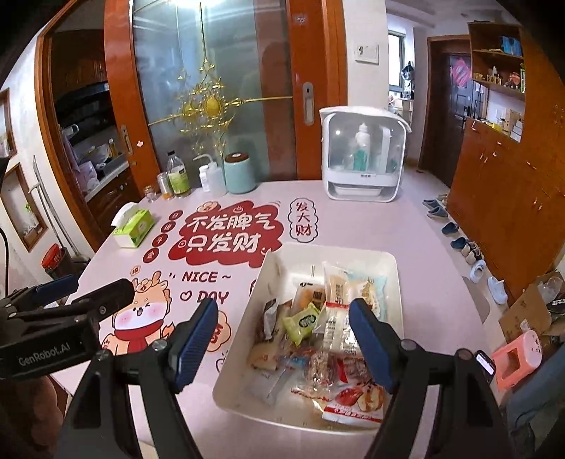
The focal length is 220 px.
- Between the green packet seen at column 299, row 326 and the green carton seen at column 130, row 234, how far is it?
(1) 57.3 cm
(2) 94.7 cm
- 1
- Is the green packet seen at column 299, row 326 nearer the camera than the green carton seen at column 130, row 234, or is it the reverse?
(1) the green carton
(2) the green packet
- 2
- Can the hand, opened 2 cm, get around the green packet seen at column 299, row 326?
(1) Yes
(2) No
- 2
